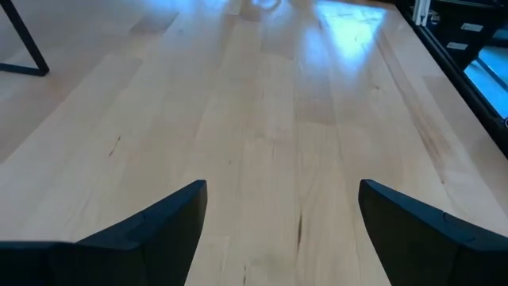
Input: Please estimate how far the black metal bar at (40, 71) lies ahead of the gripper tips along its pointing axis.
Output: 18.3 centimetres.
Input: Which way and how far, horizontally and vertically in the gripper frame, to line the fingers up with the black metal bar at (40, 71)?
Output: 24.0 centimetres left, 3.7 centimetres up.
